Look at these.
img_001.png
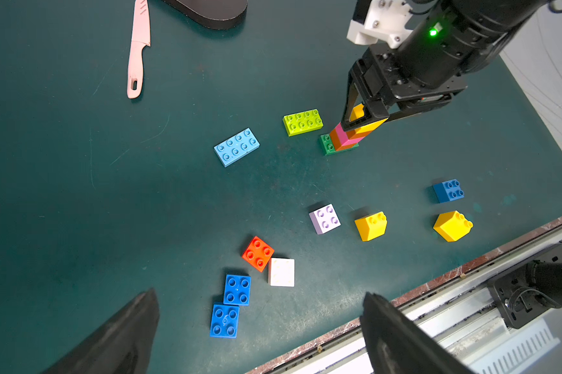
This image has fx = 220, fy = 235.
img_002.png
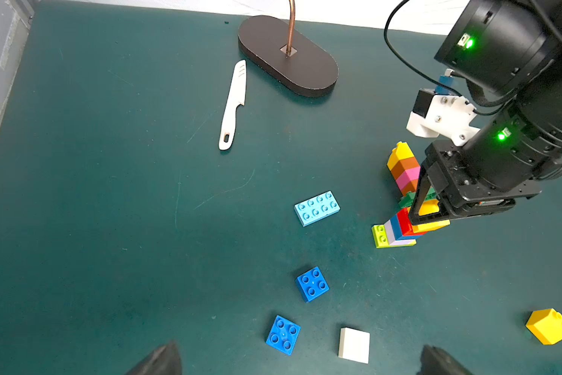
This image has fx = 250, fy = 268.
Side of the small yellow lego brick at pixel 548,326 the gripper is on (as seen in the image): left
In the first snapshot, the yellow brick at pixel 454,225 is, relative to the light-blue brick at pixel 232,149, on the right.
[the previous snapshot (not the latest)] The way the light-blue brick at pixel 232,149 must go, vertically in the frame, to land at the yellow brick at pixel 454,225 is down.
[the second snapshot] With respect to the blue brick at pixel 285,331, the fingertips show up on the right side of the frame.
